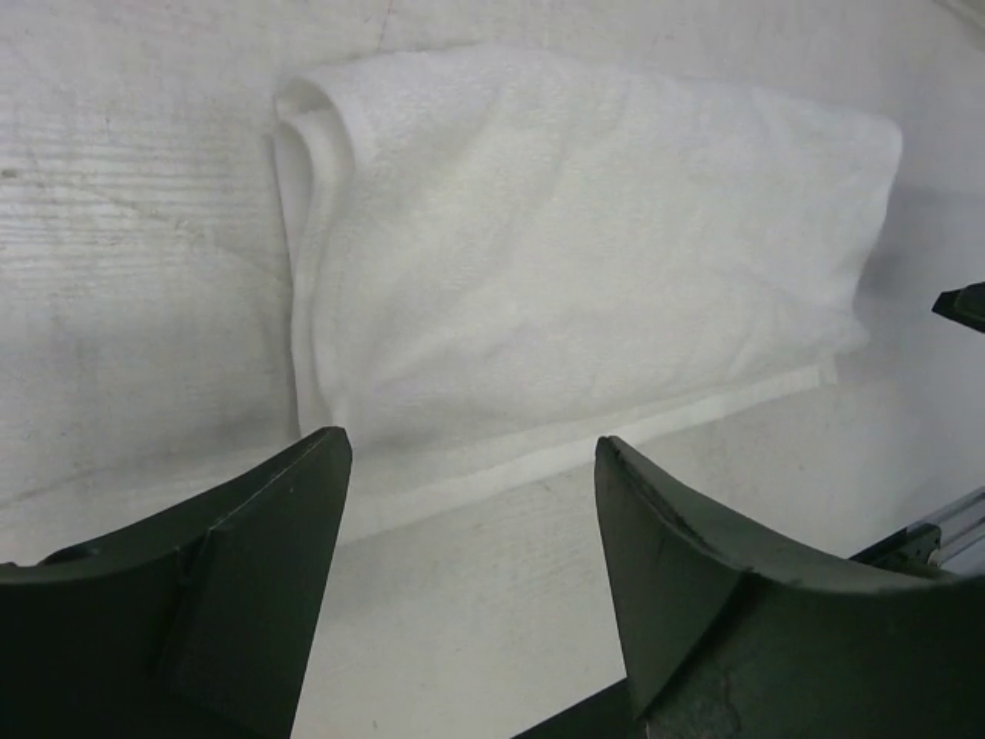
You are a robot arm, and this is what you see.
Work out how far left or right the fluffy white terry towel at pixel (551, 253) is from the claw. Use meters. Format: JSON Count right as positive. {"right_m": 0.031}
What's the approach-axis offset to the fluffy white terry towel from the fingertips? Use meters. Format: JSON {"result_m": 0.136}
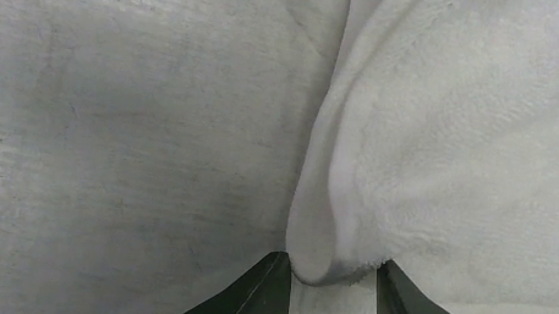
Work out how far left or right the fluffy white terry towel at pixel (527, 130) is from the claw. Use meters. Format: JSON Use signs: + is right. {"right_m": 0.067}
What's the approach-axis offset to the fluffy white terry towel from the fingertips? Use meters. Format: JSON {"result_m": 0.048}
